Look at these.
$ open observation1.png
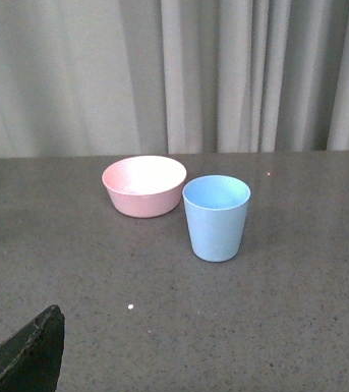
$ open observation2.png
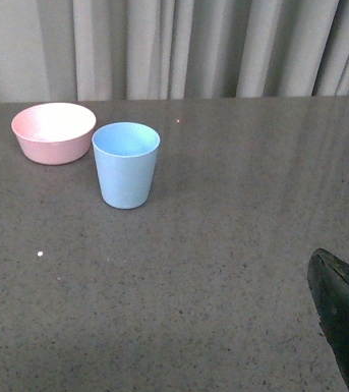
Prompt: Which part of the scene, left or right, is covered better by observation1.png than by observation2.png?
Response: left

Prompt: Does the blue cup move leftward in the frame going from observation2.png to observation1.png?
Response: no

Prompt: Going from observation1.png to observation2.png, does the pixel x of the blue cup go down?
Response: yes

